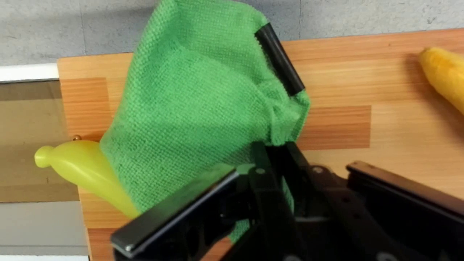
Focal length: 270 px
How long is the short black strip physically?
Approximately 4.7 centimeters.
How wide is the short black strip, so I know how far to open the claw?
My estimate is 1.2 centimeters.
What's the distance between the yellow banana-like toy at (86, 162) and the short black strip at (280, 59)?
It's about 15.0 centimeters.
